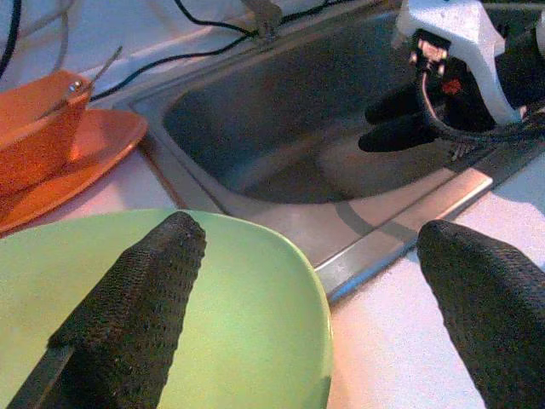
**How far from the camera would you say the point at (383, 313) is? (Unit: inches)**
6.4 inches from the camera.

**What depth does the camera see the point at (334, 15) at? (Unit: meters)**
Around 0.566 meters.

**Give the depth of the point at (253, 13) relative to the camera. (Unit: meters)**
It's 0.537 meters away.

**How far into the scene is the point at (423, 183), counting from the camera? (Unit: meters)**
About 0.217 meters.

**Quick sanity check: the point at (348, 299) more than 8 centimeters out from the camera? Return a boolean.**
True

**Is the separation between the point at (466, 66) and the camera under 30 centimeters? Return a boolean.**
True

